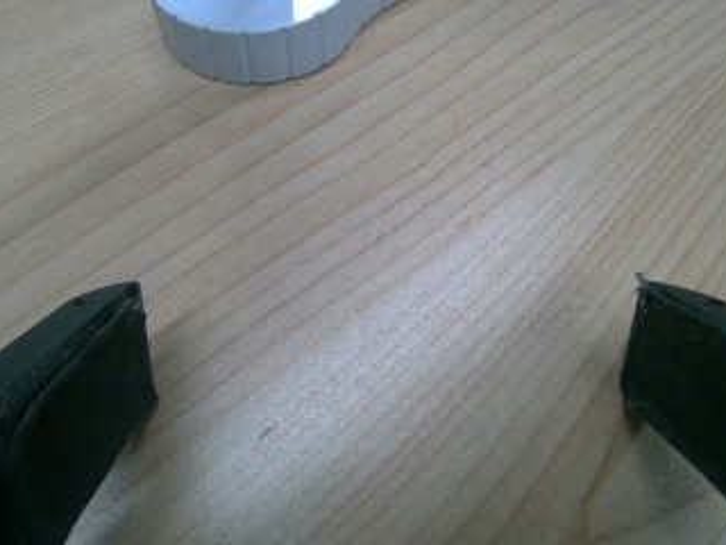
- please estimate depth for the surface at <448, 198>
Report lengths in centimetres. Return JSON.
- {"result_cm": 11.7}
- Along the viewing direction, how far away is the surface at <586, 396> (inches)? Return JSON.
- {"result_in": 3.8}
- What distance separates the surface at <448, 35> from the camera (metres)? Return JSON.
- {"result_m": 0.142}
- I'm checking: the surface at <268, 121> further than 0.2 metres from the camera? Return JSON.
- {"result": false}
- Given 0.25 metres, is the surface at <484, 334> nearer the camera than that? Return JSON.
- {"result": true}
